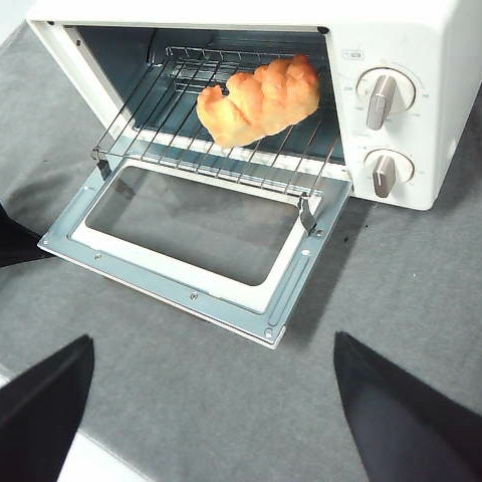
Determine, in the wrist camera frame, whether the TCP must shift up or down to point straight at the bread located at <270, 99>.
(a) down (b) up
b
Report the distance the bread located at <270, 99> lies ahead of the fingertips along the gripper's heading.
(a) 0.29 metres (b) 0.45 metres
a
Should the jaws be shifted right to match up with the bread located at <270, 99>?
(a) No (b) Yes
b
Tell me how far into the scene the oven located at <215, 230> sits, measured from the camera.
(a) 0.28 metres (b) 0.48 metres
b
